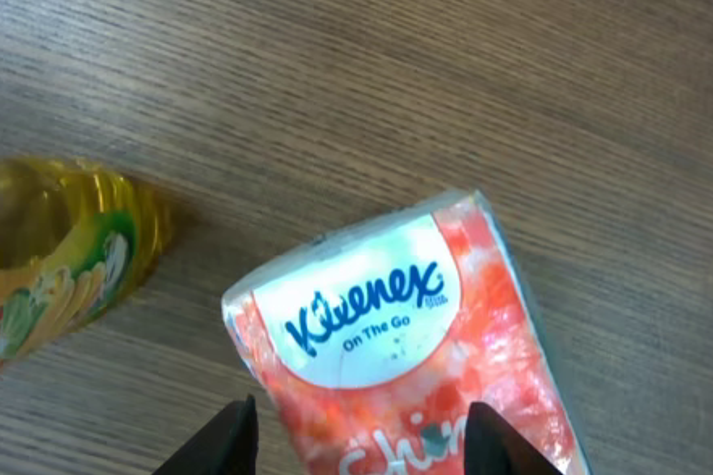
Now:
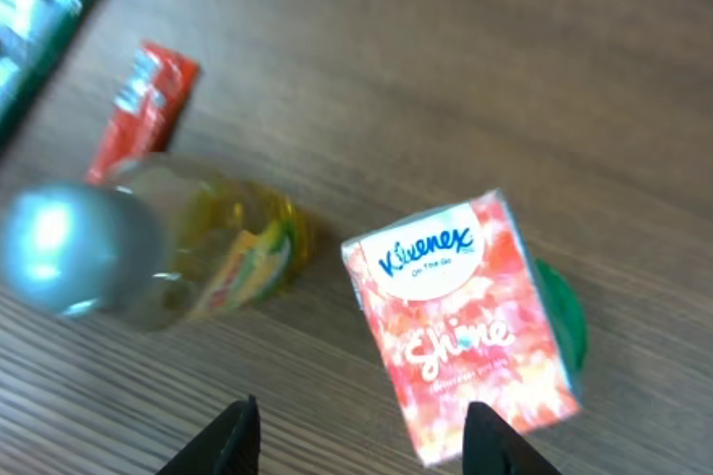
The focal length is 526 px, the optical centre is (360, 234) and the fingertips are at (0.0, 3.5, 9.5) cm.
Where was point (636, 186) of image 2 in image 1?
[586, 127]
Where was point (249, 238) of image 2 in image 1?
[11, 277]
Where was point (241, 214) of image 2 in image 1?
out of view
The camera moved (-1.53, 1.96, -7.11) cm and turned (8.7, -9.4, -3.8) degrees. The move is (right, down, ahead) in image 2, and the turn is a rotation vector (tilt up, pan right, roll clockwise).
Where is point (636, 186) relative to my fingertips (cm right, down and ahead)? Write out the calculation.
In image 1: (586, 127)
Lens distortion: small
Without the rotation = (586, 127) rotated by (-8.7, 9.4, 3.8) degrees = (696, 222)
Disparity in x = 696 - 636 = 60 px
Pixels from centre = 696 - 360 = 336 px
Depth = (focal length × move right - pixels from centre × move ahead) / disparity = (526 × (-1.53) - 336 × (-7.11)) / 60 = (-804.78 - (-2388.96)) / 60 = 1584.18 / 60 = 26.4 cm
Right of the camera = (x - centre x) × depth / focal length = (636 - 360) × 26.4 / 526 = 13.9 cm
Down from the camera = (y - centre y) × depth / focal length = (186 - 234) × 26.4 / 526 = -2.4 cm
Offset = (right, down, depth) - fingertips = (13.9, -2.4, 26.4) - (0.0, 3.5, 9.5) = (13.9, -5.9, 16.9) cm
Between the fingers? no
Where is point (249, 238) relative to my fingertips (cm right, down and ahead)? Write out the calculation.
In image 1: (11, 277)
Lens distortion: small
Without the rotation = (11, 277) rotated by (-8.7, 9.4, 3.8) degrees = (114, 332)
Disparity in x = 114 - 249 = -135 px
Pixels from centre = 114 - 360 = -246 px
Depth = (focal length × move right - pixels from centre × move ahead) / disparity = (526 × (-1.53) - (-246) × (-7.11)) / (-135) = (-804.78 - 1749.06) / (-135) = -2553.84 / (-135) = 18.9 cm
Right of the camera = (x - centre x) × depth / focal length = (249 - 360) × 18.9 / 526 = -4.0 cm
Down from the camera = (y - centre y) × depth / focal length = (238 - 234) × 18.9 / 526 = 0.1 cm
Offset = (right, down, depth) - fingertips = (-4.0, 0.1, 18.9) - (0.0, 3.5, 9.5) = (-4.0, -3.4, 9.4) cm
Between the fingers? no
